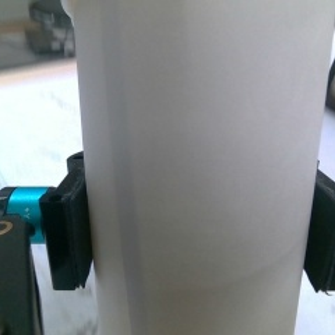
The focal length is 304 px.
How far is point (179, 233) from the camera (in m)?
0.067
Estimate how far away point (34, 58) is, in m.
1.846
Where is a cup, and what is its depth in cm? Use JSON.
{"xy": [201, 168], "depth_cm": 6.3}
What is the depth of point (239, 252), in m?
0.069
